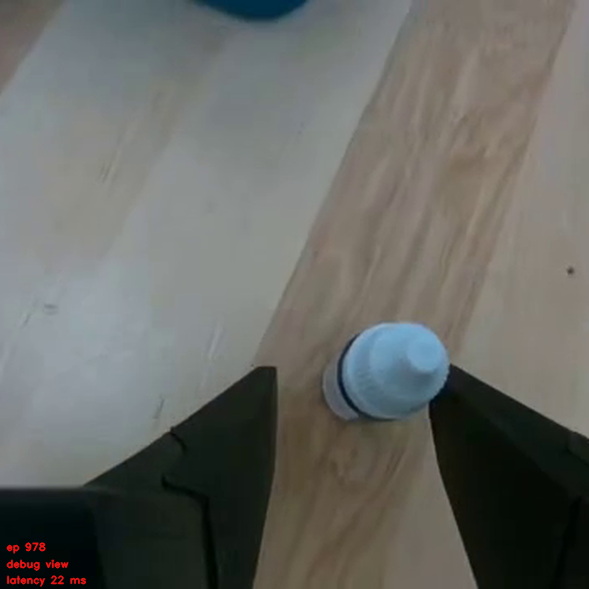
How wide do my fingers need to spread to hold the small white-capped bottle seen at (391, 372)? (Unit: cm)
About 1.9 cm.
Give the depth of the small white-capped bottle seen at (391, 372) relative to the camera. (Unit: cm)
That's 9.8 cm.
